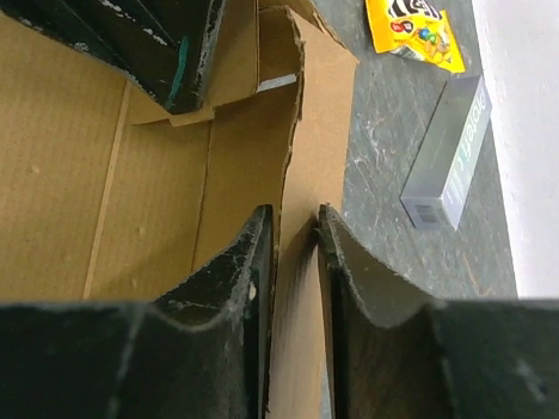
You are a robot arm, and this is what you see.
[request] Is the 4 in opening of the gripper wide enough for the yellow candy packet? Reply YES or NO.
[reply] YES
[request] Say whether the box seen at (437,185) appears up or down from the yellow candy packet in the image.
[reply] down
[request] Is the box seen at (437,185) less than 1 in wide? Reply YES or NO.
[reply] NO
